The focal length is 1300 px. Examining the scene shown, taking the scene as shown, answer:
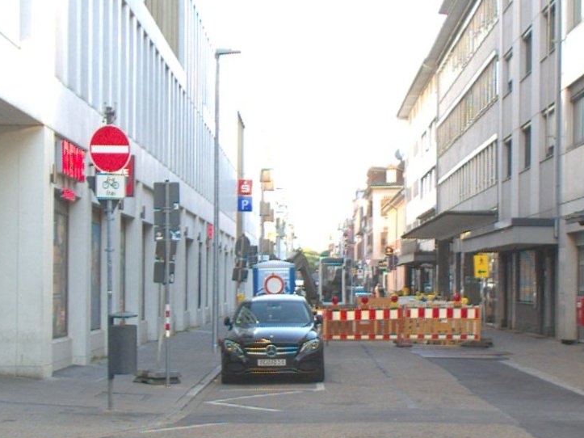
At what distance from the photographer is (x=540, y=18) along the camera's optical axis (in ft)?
135

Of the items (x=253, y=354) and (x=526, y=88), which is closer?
(x=253, y=354)

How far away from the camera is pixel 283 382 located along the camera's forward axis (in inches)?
876

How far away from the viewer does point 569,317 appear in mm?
35973

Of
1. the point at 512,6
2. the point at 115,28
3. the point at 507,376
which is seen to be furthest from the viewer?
the point at 512,6

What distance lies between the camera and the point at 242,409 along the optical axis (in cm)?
1757

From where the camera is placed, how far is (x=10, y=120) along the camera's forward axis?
65.7ft

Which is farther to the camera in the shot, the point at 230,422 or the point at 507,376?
the point at 507,376

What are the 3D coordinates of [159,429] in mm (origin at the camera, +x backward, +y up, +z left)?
(-14845, -2300, 1514)

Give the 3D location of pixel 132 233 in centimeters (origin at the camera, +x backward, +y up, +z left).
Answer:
(-3202, -35, 391)

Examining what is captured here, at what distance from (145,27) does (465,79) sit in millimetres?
30161

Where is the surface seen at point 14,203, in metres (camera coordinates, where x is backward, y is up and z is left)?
(-20.57, 0.23, 4.39)

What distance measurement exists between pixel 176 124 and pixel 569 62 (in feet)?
41.0

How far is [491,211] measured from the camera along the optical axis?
49587 mm

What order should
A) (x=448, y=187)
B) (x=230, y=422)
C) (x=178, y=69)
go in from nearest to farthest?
(x=230, y=422) → (x=178, y=69) → (x=448, y=187)

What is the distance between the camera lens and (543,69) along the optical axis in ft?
133

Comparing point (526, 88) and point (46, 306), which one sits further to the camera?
point (526, 88)

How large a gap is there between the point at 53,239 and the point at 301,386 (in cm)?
462

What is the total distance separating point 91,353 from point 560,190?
16306 mm

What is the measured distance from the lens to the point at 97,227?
28.1 metres

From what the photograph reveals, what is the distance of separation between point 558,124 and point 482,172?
17.9 meters

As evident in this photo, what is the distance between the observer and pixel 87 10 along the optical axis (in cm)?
2477

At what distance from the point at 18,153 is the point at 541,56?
24.0 metres
